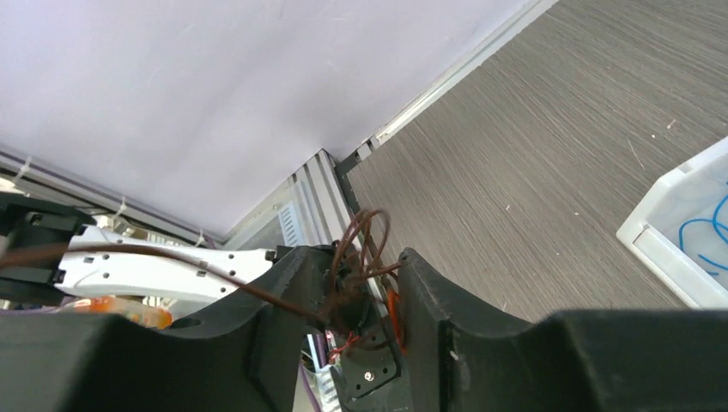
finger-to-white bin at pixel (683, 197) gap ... 28.6cm.
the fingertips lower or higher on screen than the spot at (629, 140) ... Lower.
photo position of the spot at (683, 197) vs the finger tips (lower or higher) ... Higher.
